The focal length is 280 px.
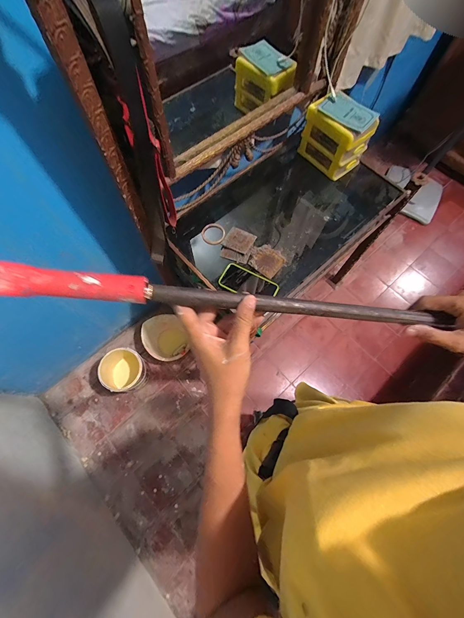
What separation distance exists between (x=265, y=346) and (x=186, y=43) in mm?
1637

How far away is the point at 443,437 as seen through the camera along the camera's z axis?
22.6 centimetres

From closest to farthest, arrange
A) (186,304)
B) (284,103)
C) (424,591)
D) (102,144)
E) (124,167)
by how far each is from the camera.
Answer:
(424,591)
(186,304)
(102,144)
(124,167)
(284,103)

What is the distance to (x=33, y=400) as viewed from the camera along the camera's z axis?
121.5 centimetres

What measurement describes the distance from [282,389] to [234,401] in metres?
1.106

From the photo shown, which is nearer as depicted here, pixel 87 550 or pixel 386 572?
pixel 386 572

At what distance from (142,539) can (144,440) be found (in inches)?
14.04

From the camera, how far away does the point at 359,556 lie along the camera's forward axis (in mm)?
182

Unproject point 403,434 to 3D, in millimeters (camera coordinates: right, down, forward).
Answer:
(150, 110, 244)

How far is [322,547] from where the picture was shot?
19.3 cm

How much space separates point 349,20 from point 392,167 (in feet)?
3.966

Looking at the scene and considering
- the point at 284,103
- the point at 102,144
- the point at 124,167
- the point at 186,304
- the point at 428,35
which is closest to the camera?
the point at 186,304

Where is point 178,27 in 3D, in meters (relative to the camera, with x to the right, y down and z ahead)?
(-0.266, -1.408, 1.391)

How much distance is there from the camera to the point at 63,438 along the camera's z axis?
1199 millimetres

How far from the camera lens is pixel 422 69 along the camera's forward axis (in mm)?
1360

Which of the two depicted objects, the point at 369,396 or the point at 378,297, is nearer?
the point at 369,396

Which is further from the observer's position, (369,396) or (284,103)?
(369,396)

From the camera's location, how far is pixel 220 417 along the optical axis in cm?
29.0

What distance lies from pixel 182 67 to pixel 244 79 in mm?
858

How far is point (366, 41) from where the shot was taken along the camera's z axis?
35.37 inches

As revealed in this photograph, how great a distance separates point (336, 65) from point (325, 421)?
1.014 m

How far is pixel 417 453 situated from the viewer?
0.737ft

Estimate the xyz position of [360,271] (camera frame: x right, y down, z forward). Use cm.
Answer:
(71.7, -20.9, 155.3)
